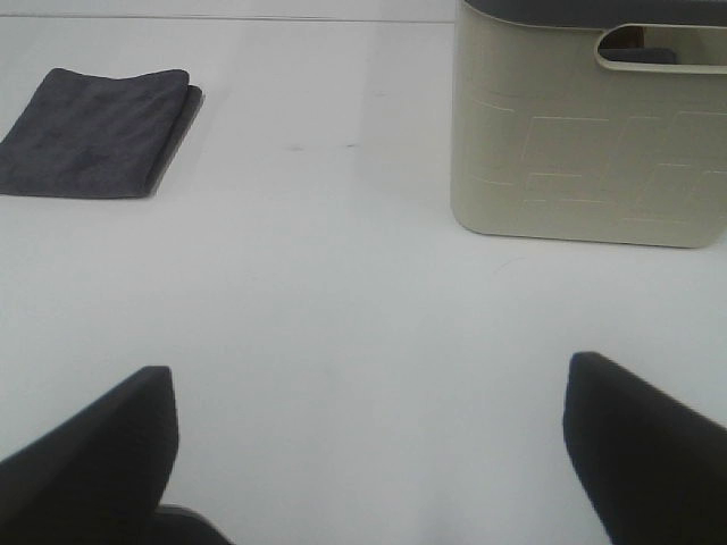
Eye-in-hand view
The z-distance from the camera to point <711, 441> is 3.2 inches.
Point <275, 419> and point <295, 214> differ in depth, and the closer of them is point <275, 419>.
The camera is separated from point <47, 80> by 22.9 inches.
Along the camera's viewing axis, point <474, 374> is 15.3 inches out.
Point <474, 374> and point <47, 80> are 20.1 inches apart.
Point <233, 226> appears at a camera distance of 18.9 inches.
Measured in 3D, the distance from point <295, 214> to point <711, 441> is 16.7 inches.
